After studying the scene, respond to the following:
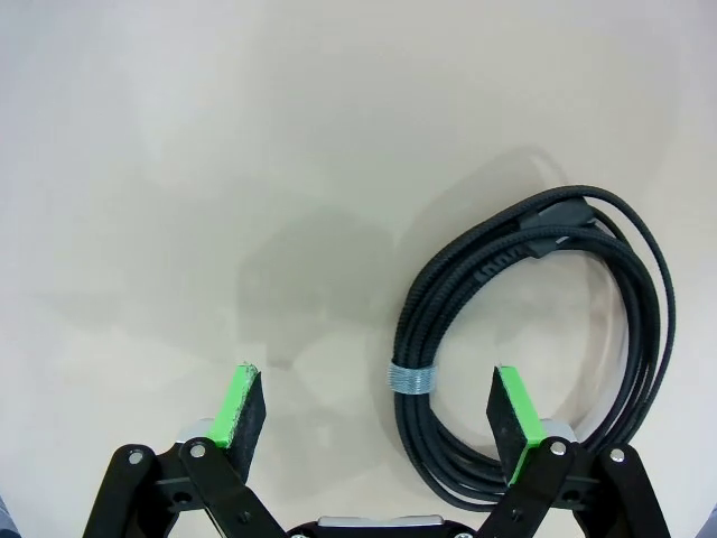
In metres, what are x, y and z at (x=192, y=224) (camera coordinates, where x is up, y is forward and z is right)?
(0.022, 0.146, -0.066)

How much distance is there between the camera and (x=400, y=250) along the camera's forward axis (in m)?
0.15

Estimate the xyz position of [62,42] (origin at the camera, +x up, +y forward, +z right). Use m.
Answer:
(0.110, 0.124, -0.138)

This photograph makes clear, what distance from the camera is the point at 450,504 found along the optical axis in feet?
0.56

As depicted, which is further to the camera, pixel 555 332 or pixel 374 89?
pixel 555 332

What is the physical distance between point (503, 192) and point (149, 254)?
145mm

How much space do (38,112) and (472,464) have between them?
0.26m

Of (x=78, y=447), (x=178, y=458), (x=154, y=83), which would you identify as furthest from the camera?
(x=78, y=447)

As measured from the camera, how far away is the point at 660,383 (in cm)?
16.4

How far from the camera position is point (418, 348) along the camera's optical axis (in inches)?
5.86

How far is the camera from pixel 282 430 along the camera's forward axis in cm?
16.3

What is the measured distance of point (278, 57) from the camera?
137 mm

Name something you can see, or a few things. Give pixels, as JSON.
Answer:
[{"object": "small twist tie", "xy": [409, 379]}]

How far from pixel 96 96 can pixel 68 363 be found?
120 millimetres

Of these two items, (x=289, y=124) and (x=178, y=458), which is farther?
(x=289, y=124)

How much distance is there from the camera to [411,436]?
0.16 metres

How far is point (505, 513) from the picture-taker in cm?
7.6

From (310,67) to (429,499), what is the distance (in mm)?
200
